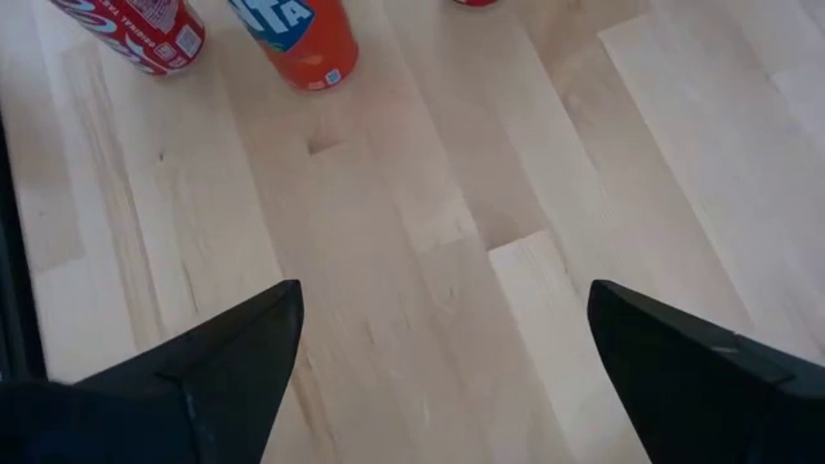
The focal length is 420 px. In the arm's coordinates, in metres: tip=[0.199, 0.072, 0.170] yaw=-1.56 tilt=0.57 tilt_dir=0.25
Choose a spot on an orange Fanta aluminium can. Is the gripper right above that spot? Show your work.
Orange Fanta aluminium can: pixel (299, 27)
Where the gripper would land: (468, 309)
Offset right in the image ≈ -0.093 m
Offset up in the image ≈ 0.161 m
Image right, in the arm's axes = (cos(yaw), sin(yaw)) = (cos(-1.56), sin(-1.56)) = (0.011, -1.000)
Image up, in the arm's axes = (-sin(yaw), cos(yaw)) = (1.000, 0.011)
Move = offset right × image right + offset up × image up = -0.093 × (0.011, -1.000) + 0.161 × (1.000, 0.011) = (0.160, 0.095) m
Goal = tip + move = (0.199, 0.072) + (0.160, 0.095) = (0.359, 0.167) m
Length of the move = √(0.160² + 0.095²) = 0.186 m
Lined up (within 0.02 m)? 0.186 ≥ 0.02, so no
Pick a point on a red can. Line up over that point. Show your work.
Red can: pixel (152, 31)
Where the gripper would land: (468, 309)
Offset right in the image ≈ -0.211 m
Offset up in the image ≈ 0.187 m
Image right, in the arm's axes = (cos(yaw), sin(yaw)) = (cos(-1.56), sin(-1.56)) = (0.011, -1.000)
Image up, in the arm's axes = (-sin(yaw), cos(yaw)) = (1.000, 0.011)
Move = offset right × image right + offset up × image up = -0.211 × (0.011, -1.000) + 0.187 × (1.000, 0.011) = (0.185, 0.213) m
Goal = tip + move = (0.199, 0.072) + (0.185, 0.213) = (0.384, 0.285) m
Length of the move = √(0.185² + 0.213²) = 0.282 m
Lined up before the move (within 0.02 m)? 0.282 ≥ 0.02, so no
